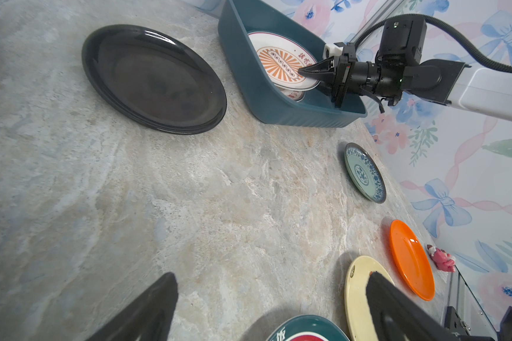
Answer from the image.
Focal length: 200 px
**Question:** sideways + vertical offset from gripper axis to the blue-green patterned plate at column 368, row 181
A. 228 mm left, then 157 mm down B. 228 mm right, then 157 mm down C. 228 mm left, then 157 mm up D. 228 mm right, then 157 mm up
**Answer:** B.

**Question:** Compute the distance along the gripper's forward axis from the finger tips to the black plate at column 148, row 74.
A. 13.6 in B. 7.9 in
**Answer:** B.

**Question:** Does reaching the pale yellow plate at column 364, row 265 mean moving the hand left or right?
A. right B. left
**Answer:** A.

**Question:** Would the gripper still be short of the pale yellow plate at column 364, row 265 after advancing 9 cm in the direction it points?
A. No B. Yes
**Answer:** B.

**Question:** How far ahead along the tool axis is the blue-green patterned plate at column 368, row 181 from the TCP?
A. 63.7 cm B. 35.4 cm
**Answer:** B.

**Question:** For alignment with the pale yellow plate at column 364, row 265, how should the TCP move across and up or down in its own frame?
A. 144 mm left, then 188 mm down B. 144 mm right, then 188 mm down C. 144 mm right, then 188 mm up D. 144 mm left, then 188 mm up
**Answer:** B.

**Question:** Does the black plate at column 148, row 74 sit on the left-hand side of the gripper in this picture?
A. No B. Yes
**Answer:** B.

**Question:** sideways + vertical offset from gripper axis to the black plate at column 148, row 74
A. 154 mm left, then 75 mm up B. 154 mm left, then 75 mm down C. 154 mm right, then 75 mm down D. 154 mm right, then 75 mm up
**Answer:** A.

